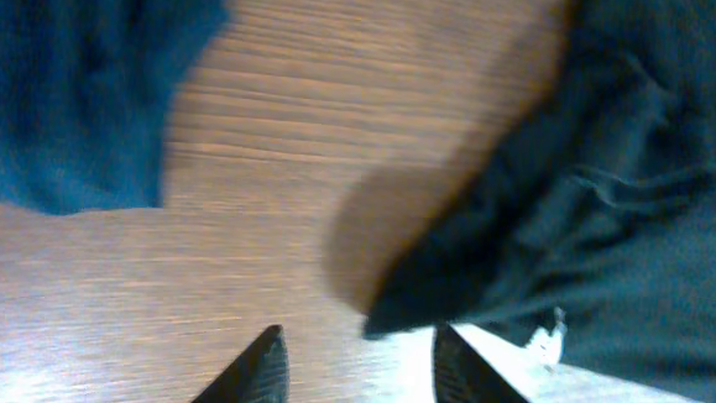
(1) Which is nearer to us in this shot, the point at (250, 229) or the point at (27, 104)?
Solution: the point at (27, 104)
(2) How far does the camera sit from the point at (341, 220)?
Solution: 0.187 metres
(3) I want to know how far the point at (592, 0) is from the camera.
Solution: 0.188 metres
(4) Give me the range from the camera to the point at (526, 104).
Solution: 0.195 metres
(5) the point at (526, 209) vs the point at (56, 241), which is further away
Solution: the point at (526, 209)
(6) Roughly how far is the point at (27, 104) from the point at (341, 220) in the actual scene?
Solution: 0.119 metres
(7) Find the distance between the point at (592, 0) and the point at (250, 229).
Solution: 0.192 metres
